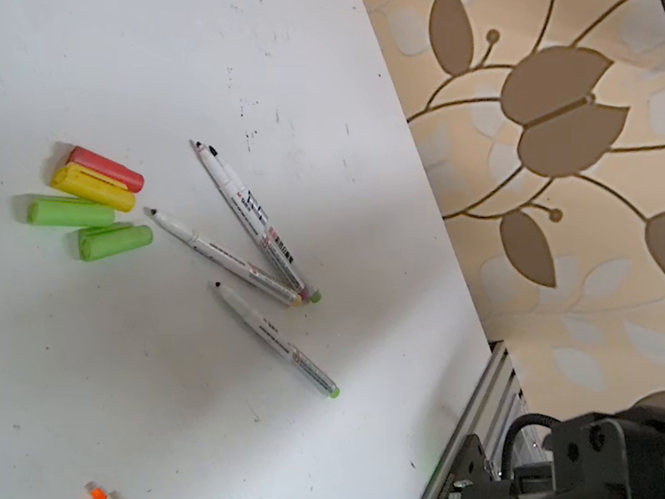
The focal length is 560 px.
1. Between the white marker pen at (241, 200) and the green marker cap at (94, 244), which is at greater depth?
The more distant is the white marker pen.
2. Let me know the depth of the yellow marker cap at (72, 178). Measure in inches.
About 11.1 inches.
